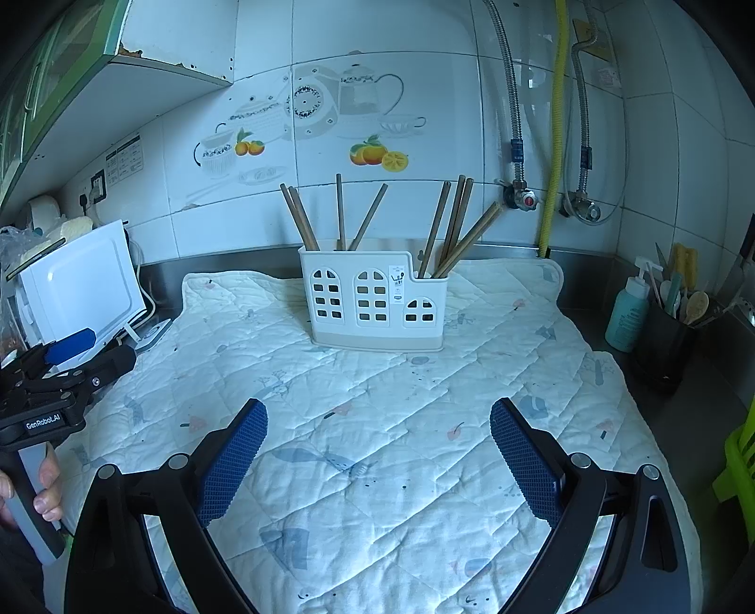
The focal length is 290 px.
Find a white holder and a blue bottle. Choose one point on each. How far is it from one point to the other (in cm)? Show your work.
White holder: pixel (368, 299), depth ≈ 37.1 cm
Blue bottle: pixel (625, 316), depth ≈ 34.5 cm
Offset in the image plane ≈ 41.7 cm
Depth offset = 37.1 - 34.5 = 2.6 cm
Total distance = sqrt(offset in the image plane^2 + depth offset^2) = sqrt(41.7^2 + 2.6^2) = 41.8 cm
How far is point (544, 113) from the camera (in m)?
0.353
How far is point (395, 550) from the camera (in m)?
0.170
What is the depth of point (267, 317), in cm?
50.4
